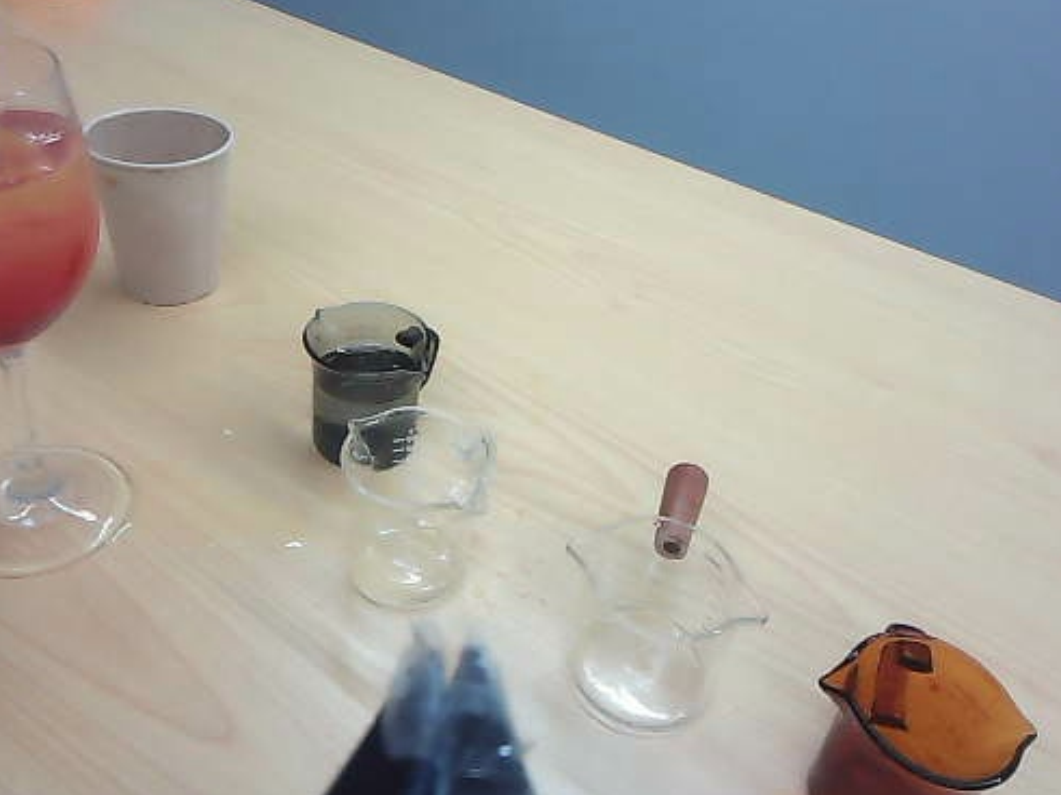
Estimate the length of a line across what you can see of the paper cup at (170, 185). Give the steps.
True size ≈ 11.2 cm
Edges: (153, 107), (196, 299)
Size in pixels = √((196 - 153)² + (299 - 107)²) = 197 px
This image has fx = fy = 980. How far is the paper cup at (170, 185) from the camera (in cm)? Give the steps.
Depth = focal length · true size / size in pixels = 980 · 11.2 / 197 = 55.7 cm
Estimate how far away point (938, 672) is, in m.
0.347
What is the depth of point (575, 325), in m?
0.600
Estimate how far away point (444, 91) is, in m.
0.883
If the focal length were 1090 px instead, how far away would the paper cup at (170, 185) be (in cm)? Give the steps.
Depth = focal length · true size / size in pixels = 1090 · 11.2 / 197 = 62.0 cm
